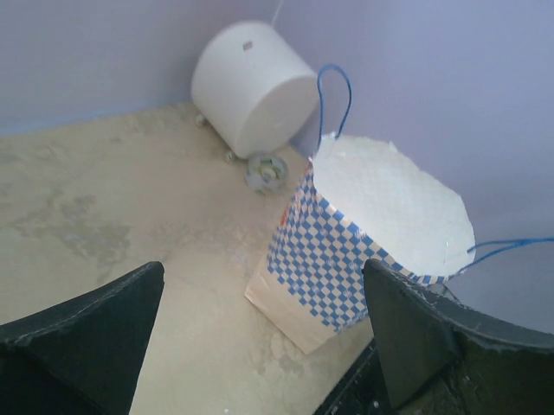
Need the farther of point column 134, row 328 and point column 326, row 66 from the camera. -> point column 326, row 66
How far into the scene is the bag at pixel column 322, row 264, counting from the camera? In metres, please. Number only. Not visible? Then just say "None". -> 0.467
